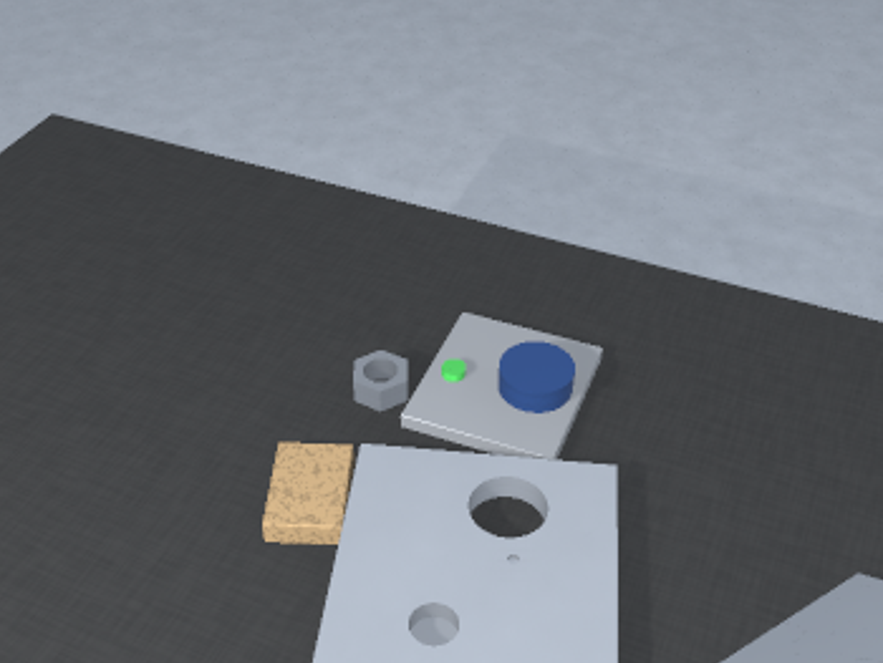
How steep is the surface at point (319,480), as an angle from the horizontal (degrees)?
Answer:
0 degrees
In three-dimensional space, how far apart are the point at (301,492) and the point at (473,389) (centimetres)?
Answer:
12.9 centimeters
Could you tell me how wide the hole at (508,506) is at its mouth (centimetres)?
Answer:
4.2 centimeters
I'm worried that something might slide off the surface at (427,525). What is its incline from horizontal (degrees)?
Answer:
0 degrees
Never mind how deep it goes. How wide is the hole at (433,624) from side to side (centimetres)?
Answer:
2.5 centimeters
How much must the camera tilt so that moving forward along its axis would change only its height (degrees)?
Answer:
49 degrees
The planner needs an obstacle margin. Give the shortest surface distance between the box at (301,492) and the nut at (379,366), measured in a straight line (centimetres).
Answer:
4.3 centimeters
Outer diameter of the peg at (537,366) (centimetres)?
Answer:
4.5 centimeters
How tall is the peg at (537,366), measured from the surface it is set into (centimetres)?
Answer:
1.7 centimeters
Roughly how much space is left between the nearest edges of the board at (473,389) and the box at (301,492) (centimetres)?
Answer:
3.9 centimeters
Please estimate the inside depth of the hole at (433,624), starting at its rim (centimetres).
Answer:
1.2 centimeters
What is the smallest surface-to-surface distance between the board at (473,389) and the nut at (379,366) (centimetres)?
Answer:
0.5 centimeters
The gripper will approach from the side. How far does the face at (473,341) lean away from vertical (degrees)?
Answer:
90 degrees
